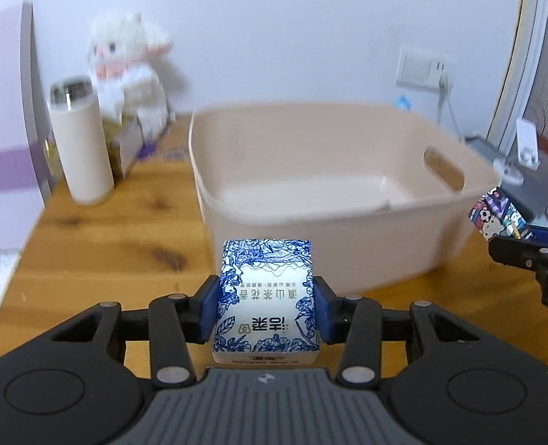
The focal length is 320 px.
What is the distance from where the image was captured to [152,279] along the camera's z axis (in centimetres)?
28.5

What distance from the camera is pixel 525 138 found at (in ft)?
1.75

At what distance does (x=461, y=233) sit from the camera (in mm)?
275

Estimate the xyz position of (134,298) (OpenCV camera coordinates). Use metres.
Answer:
(-0.128, 0.071, 0.266)

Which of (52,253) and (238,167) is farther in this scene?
(238,167)

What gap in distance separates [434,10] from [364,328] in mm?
749

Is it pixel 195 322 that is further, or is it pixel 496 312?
pixel 496 312

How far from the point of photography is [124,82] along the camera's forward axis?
0.41 meters

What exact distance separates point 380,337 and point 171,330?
0.06 m

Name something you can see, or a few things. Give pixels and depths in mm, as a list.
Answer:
- beige tub (351,246): 220 mm
- round wooden table (97,236): 320 mm
- white plush lamb (127,67): 420 mm
- blue-and-white floral box (266,298): 137 mm
- cream flask (79,143): 308 mm

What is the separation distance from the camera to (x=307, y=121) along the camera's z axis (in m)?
0.37

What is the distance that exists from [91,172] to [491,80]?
3.135 feet

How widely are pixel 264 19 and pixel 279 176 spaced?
34.0 centimetres

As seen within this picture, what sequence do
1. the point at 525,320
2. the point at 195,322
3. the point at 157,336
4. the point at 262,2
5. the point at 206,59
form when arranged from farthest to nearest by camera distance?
the point at 206,59 → the point at 262,2 → the point at 525,320 → the point at 195,322 → the point at 157,336

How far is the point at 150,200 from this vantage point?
37.8 cm

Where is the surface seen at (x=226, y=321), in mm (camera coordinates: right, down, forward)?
(-21, 44, 133)

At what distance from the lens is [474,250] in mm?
351

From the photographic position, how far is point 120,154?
0.39 metres
